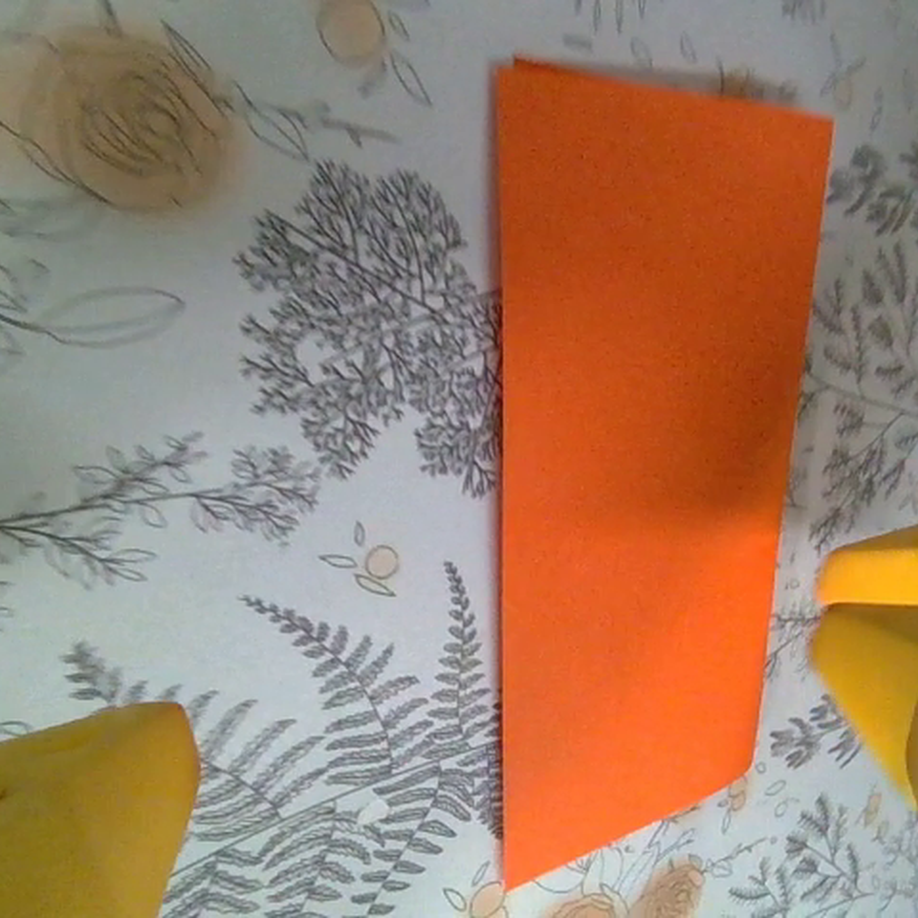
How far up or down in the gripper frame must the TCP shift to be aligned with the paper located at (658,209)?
Up: 0.047 metres.
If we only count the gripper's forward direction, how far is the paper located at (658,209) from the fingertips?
0.123 metres.
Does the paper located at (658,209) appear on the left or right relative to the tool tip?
Right.
